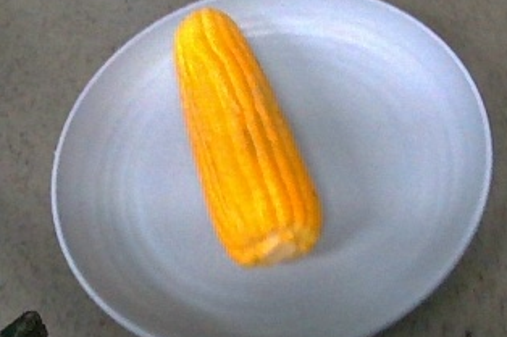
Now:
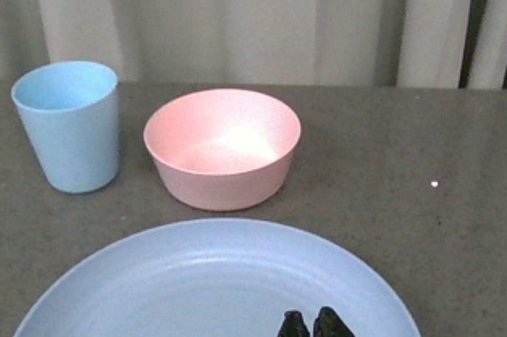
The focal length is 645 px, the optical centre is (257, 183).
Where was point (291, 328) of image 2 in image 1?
on the gripper
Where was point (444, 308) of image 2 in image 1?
out of view
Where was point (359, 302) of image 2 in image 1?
[419, 71]
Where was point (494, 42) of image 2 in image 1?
out of view
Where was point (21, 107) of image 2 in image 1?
out of view
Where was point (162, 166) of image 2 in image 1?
out of view
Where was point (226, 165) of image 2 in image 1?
out of view
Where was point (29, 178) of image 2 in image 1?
out of view
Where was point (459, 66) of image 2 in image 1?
out of view
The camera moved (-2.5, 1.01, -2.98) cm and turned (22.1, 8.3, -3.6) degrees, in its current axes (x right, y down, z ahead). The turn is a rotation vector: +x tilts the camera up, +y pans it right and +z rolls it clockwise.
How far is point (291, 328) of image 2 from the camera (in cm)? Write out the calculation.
Match in image 1: it moves with the camera, so can't triangulate
Depth by eye ≈ 9.3 cm
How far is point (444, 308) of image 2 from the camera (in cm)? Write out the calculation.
Match in image 1: out of view, so can't triangulate
Depth by eye ≈ 40.6 cm
